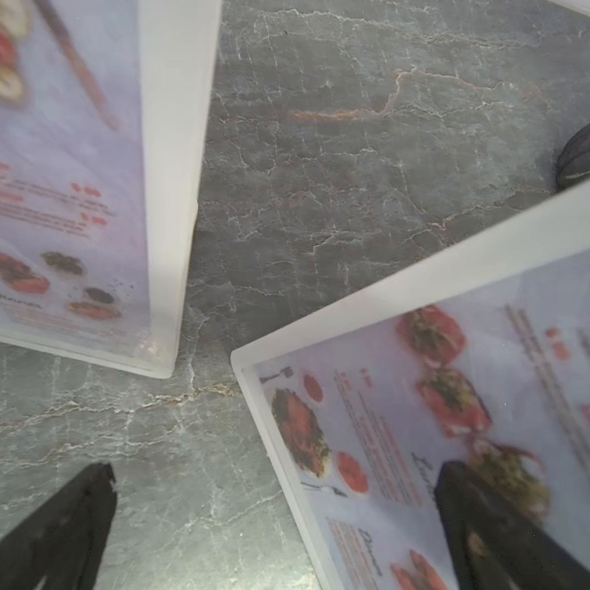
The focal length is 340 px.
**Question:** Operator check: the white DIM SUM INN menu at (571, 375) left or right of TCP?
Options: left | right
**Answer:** right

